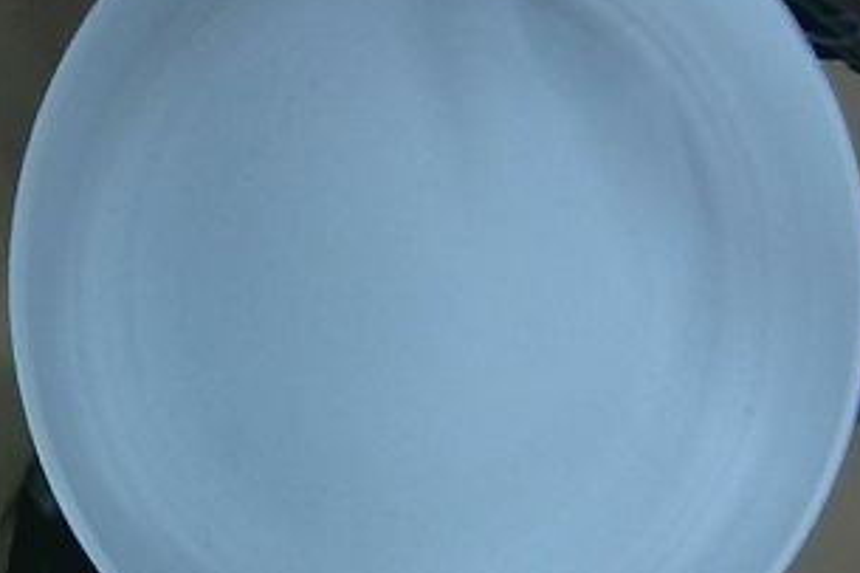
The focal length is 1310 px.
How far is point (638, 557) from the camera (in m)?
0.33
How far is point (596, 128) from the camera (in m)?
0.32
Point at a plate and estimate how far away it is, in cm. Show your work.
Position in the image: (438, 241)
Opposite edges: (84, 23), (790, 558)
Apparent size = √((790 − 84)² + (558 − 23)²) = 886 px
Physical size ≈ 20.2 cm
Distance = focal length × physical size / apparent size = 1310 × 20.2 / 886 = 29.9 cm
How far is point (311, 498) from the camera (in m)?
0.32
